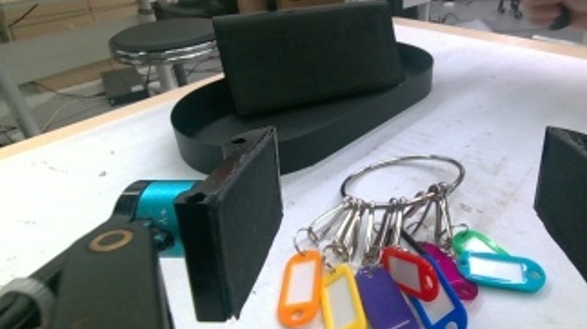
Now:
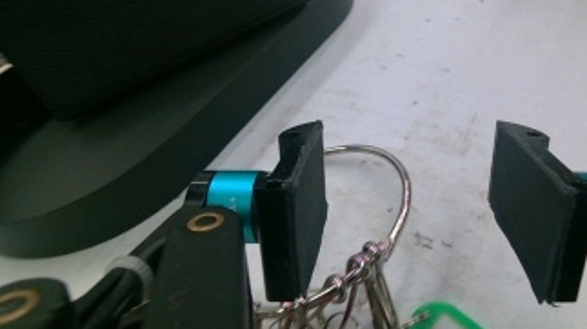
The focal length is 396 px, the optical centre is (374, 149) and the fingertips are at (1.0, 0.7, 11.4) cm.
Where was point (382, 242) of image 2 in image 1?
[448, 183]
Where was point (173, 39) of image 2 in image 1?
[317, 85]
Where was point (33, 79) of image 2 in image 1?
[235, 87]
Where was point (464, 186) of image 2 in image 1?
[493, 188]
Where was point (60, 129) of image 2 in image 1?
[234, 121]
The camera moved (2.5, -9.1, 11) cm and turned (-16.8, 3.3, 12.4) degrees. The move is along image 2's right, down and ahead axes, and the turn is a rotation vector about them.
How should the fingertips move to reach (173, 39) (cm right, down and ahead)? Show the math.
Match in image 1: (317, 85)
Lens distortion: small
With the camera's turn undone = (317, 85) rotated by (16.8, -3.3, -12.4) degrees = (260, -26)
Shift in x = 260 - 173 = 87 px
Pixels from centre = 260 - 374 = -114 px
Depth = (focal length * move right - pixels from centre * move ahead) / shift = (396 * 2.5 - (-114) * 11) / 87 = (990 - (-1254)) / 87 = 2244 / 87 = 25.8 cm
Right of the camera: about -13.3 cm
Down from the camera: about -7.2 cm
From the fingertips = (right, down, depth) - fingertips = (-13.3, -7.2, 25.8) - (1.0, 0.7, 11.4) = (-14.3, -7.9, 14.4) cm
Would closing now pinch that exact spot? no
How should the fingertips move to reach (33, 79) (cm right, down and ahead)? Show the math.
Match in image 1: (235, 87)
Lens distortion: small
With the camera's turn undone = (235, 87) rotated by (16.8, -3.3, -12.4) degrees = (171, -5)
Shift in x = 171 - 33 = 138 px
Pixels from centre = 171 - 374 = -203 px
Depth = (focal length * move right - pixels from centre * move ahead) / shift = (396 * 2.5 - (-203) * 11) / 138 = (990 - (-2233)) / 138 = 3223 / 138 = 23.4 cm
Right of the camera: about -20.4 cm
Down from the camera: about -4.2 cm
From the fingertips = (right, down, depth) - fingertips = (-20.4, -4.2, 23.4) - (1.0, 0.7, 11.4) = (-21.4, -4.9, 12.0) cm
Would closing now pinch that exact spot? no
